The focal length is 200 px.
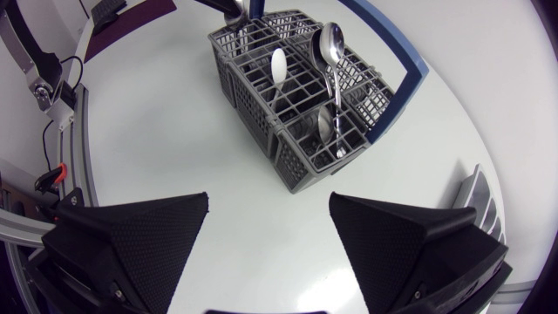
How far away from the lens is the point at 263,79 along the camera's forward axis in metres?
0.19

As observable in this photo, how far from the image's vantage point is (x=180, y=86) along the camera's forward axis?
327 mm

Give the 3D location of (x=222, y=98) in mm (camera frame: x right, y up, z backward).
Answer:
(-81, 82, -320)

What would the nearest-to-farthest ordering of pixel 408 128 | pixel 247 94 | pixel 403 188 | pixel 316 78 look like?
pixel 316 78, pixel 247 94, pixel 403 188, pixel 408 128

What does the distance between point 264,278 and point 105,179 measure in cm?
30.2

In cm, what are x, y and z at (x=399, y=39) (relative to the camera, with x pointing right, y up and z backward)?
(8.4, 7.0, -9.5)

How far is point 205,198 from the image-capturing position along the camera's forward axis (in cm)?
10.4

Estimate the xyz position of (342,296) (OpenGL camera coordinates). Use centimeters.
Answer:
(10.1, -21.1, -20.9)

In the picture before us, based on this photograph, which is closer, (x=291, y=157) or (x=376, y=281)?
(x=376, y=281)

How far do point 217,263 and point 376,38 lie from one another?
616mm

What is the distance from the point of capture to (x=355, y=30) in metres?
0.44

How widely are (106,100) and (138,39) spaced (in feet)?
0.68

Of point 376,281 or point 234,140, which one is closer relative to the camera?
point 376,281

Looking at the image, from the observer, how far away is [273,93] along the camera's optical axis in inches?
7.47

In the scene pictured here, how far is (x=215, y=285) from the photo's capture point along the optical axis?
0.21 metres

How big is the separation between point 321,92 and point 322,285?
0.25 m

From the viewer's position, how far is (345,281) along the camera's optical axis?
0.716ft

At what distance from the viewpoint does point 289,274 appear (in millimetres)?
222

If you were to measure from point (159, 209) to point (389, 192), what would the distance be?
1.038 ft

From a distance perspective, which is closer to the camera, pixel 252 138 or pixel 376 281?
pixel 376 281

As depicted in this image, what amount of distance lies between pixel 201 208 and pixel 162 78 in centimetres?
34.1

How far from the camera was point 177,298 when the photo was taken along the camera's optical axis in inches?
7.64

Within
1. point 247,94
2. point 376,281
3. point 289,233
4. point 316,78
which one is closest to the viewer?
point 376,281
